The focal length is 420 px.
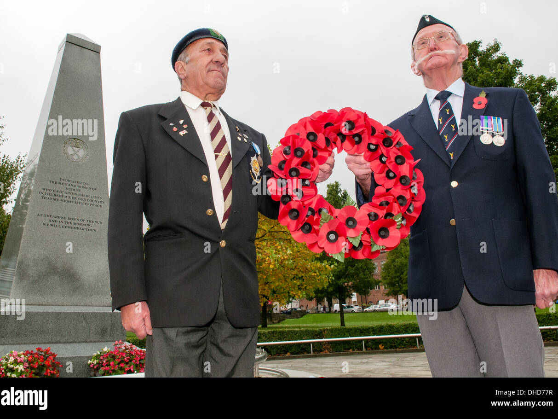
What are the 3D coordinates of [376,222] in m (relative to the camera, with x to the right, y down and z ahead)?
(0.68, 0.09, 2.97)

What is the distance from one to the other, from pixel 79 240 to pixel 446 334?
29.0ft

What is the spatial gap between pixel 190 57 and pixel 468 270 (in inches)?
100

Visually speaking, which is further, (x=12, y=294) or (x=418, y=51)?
(x=12, y=294)

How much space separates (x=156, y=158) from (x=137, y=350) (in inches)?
285

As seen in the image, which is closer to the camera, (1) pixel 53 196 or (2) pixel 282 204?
(2) pixel 282 204

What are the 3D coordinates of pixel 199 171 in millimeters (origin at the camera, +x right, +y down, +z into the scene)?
(-542, -263, 2874)

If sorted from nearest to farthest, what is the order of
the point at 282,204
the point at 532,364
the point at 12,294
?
the point at 532,364
the point at 282,204
the point at 12,294

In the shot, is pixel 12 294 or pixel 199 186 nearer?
pixel 199 186

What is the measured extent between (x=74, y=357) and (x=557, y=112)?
23.9 m

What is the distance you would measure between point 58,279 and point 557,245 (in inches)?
368

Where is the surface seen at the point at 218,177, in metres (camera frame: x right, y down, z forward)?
(-0.43, -0.22, 2.95)

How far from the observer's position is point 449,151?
305 cm

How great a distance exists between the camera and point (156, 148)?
2.89m

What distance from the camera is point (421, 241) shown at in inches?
118

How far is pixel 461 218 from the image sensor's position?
2.84 meters

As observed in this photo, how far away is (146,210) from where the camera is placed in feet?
9.31

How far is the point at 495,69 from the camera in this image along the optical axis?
72.1 feet

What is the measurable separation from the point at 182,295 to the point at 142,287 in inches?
9.8

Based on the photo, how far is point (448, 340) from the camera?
2.75 meters

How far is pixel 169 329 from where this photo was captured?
8.20 feet

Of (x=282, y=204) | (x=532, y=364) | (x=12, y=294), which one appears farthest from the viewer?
(x=12, y=294)

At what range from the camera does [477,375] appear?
2.71 metres
